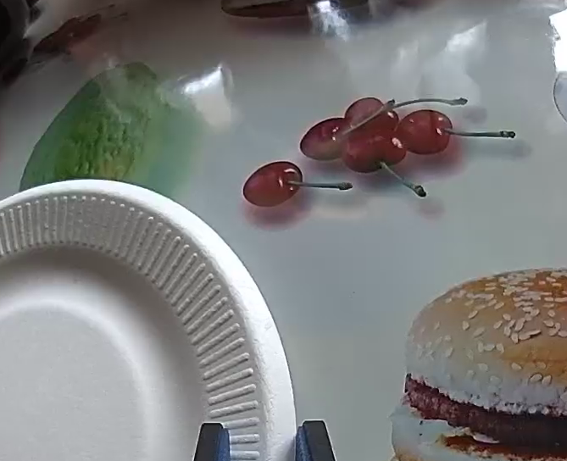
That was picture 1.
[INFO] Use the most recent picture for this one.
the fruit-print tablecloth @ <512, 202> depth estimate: 5.6 inches
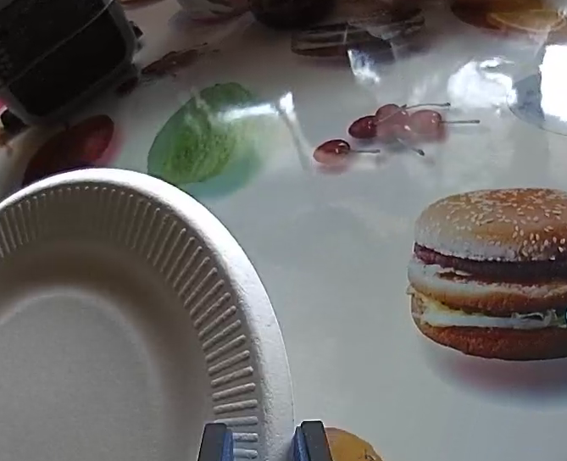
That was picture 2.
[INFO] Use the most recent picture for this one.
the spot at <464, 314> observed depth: 7.7 inches
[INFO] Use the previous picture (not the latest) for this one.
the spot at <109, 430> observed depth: 5.4 inches
